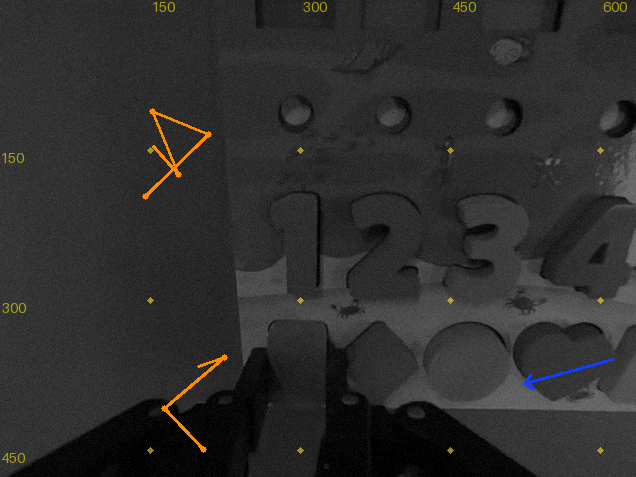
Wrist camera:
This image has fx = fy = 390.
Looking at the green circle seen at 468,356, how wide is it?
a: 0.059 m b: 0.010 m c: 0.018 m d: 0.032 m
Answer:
d
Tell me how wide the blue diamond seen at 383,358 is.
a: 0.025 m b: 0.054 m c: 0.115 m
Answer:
a
